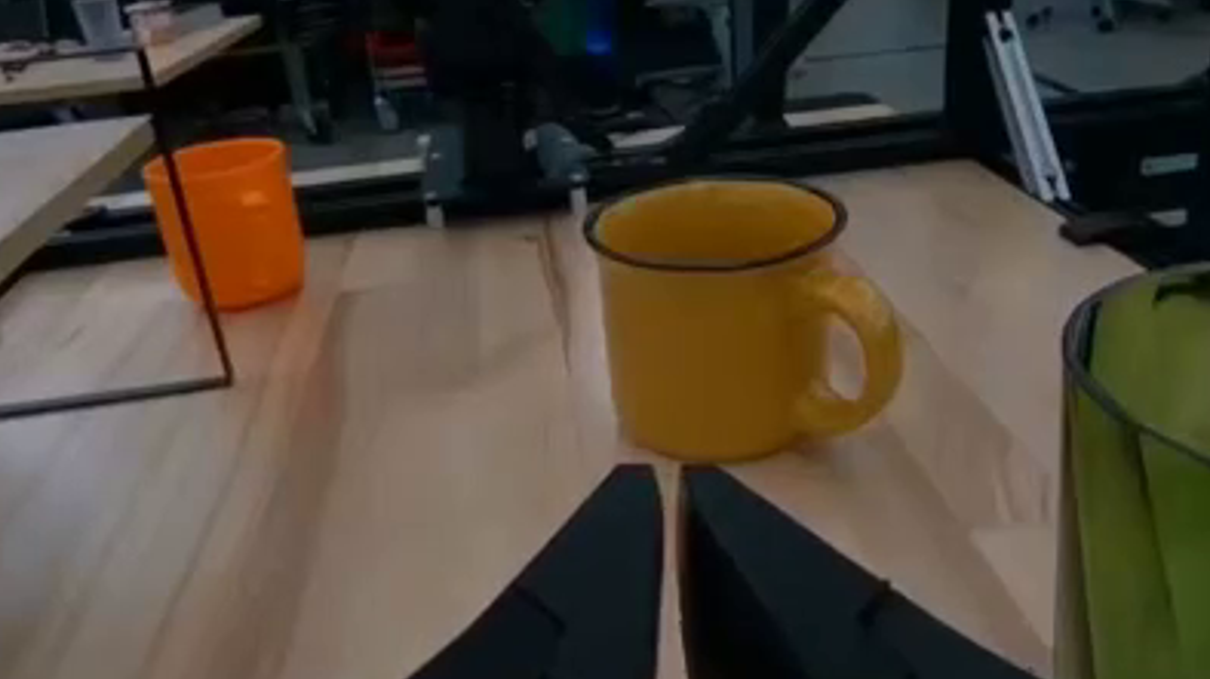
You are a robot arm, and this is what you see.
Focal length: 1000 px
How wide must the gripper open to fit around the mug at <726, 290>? 11.2 cm
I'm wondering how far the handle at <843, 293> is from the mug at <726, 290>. 4.8 cm
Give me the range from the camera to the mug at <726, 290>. 38.5 cm
